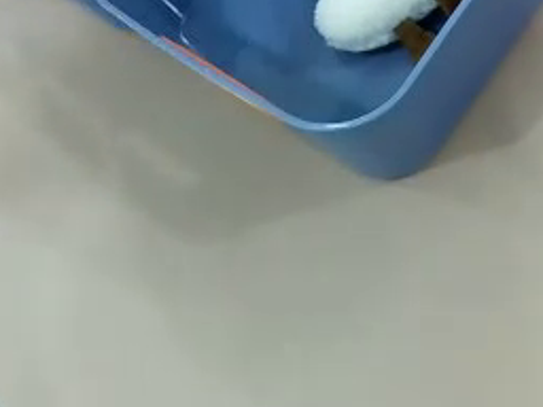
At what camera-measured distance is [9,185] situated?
0.499m

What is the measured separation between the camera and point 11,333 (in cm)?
46.5

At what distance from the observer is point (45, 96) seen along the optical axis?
0.509m

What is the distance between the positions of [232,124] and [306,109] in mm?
50

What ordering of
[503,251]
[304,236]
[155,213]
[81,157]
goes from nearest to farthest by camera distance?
[503,251]
[304,236]
[155,213]
[81,157]

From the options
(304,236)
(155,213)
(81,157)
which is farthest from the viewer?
(81,157)

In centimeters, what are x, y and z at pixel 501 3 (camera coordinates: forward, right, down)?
(34.0, 10.6, -9.4)

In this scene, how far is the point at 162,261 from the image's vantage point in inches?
17.24

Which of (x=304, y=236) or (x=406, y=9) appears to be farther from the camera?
(x=304, y=236)

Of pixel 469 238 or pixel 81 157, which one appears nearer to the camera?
pixel 469 238

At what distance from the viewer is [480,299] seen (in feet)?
1.202

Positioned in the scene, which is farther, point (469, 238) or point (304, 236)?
point (304, 236)

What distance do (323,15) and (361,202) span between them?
3.92 inches

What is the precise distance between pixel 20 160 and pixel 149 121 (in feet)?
0.333

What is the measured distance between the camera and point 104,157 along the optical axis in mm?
474

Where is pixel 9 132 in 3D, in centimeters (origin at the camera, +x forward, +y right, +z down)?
(51.2, -18.1, -5.1)

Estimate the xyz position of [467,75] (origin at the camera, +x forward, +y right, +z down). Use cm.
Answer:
(35.7, 9.3, -6.2)

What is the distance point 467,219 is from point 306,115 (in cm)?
10.4

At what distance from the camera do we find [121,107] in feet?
1.577

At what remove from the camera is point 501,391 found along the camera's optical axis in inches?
13.77

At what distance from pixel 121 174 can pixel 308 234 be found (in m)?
0.129

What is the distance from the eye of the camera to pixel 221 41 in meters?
0.455

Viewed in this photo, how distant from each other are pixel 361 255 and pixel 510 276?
7.7cm
